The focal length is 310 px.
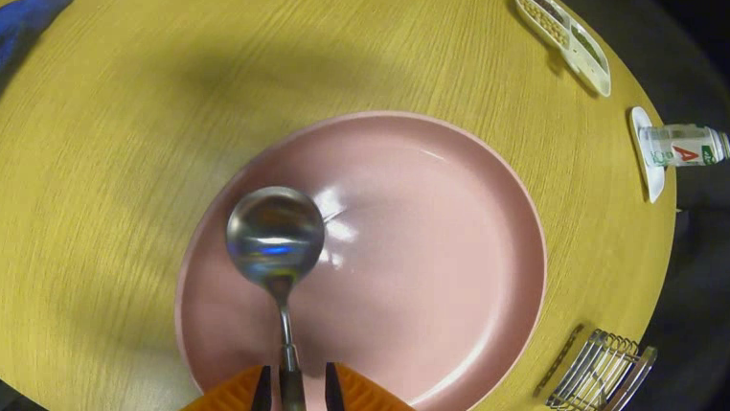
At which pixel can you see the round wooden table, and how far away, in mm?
[114,177], 122 mm

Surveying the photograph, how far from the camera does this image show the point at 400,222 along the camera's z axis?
162mm

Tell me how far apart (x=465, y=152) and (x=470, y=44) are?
0.125 meters

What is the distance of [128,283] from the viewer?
0.398 feet

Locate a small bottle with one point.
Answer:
(684, 147)

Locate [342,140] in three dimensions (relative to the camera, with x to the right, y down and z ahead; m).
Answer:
(-0.010, -0.035, 0.141)

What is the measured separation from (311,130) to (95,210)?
124mm

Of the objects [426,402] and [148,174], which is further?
[426,402]

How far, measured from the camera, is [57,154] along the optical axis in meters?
0.108

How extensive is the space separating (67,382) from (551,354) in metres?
0.405

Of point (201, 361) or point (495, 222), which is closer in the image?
point (201, 361)

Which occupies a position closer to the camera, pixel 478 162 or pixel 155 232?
pixel 155 232

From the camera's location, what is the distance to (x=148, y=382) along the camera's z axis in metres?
0.117

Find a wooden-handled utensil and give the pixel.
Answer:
(614, 402)

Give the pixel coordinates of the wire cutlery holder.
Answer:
(593,369)

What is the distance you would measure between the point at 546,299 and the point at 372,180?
191mm

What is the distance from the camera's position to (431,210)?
167 mm

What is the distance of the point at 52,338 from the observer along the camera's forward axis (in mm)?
95

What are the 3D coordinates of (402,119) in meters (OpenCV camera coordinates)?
(0.019, -0.047, 0.141)

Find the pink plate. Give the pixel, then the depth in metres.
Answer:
(449, 273), 0.172 metres

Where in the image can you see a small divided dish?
(564, 34)

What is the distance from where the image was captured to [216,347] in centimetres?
11.9

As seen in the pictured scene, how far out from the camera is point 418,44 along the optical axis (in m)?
0.184
